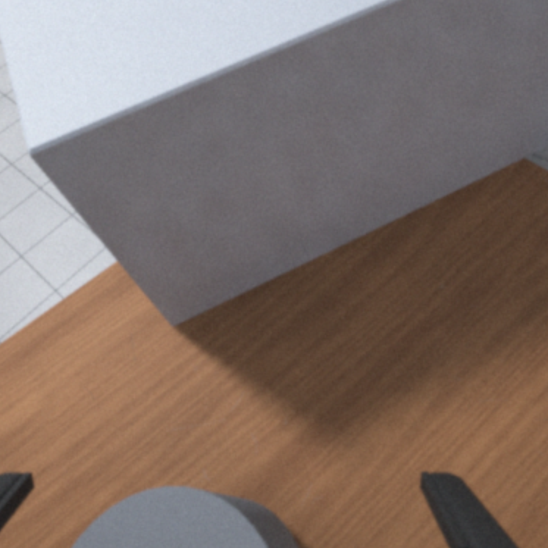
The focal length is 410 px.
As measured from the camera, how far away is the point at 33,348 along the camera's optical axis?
168 millimetres

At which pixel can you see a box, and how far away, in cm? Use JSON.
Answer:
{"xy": [300, 55], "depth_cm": 9.9}

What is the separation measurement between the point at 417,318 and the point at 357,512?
2.80 inches

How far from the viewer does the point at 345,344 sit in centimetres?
15.3

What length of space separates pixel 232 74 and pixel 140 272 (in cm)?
6.6

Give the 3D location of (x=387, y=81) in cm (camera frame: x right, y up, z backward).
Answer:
(3.2, 5.3, -11.8)

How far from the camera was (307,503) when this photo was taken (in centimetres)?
12.6

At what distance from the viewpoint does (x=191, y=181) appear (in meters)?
0.11

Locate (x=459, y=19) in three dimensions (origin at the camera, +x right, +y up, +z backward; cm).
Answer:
(4.9, 6.6, -11.3)

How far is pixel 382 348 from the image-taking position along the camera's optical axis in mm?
150

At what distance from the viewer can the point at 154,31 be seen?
0.346 ft

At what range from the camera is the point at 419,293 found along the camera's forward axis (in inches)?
6.30

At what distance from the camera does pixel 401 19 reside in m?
0.10
